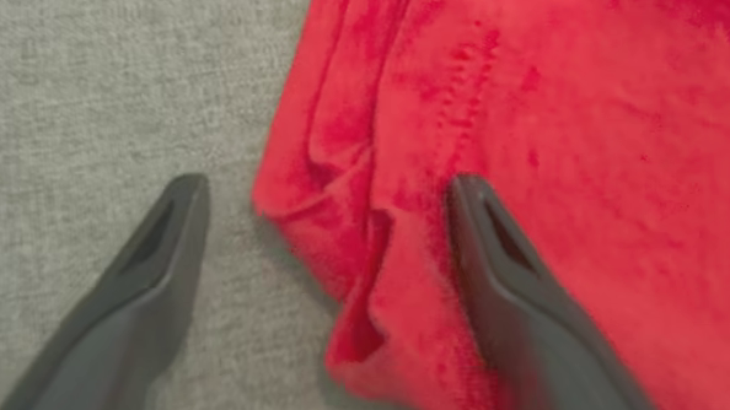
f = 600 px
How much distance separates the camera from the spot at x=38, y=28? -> Approximately 10.5 cm
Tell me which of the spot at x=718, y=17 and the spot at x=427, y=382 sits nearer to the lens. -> The spot at x=427, y=382
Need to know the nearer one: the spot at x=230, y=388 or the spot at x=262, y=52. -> The spot at x=230, y=388
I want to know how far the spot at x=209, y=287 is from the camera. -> Approximately 9.3 cm
